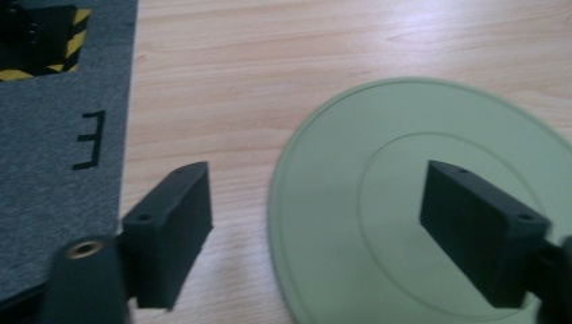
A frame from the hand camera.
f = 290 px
[INFO] nearer the camera, the point at (383, 128) or the point at (507, 19): The point at (383, 128)
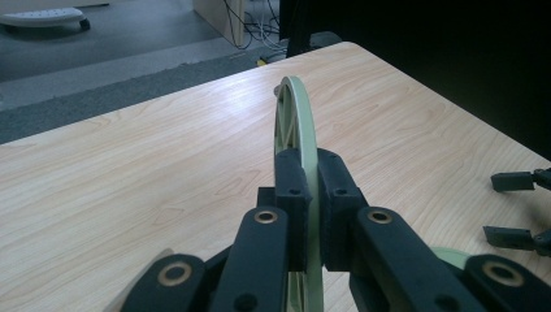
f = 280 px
[INFO] nearer the camera, the point at (187, 207) or the point at (116, 69): The point at (187, 207)
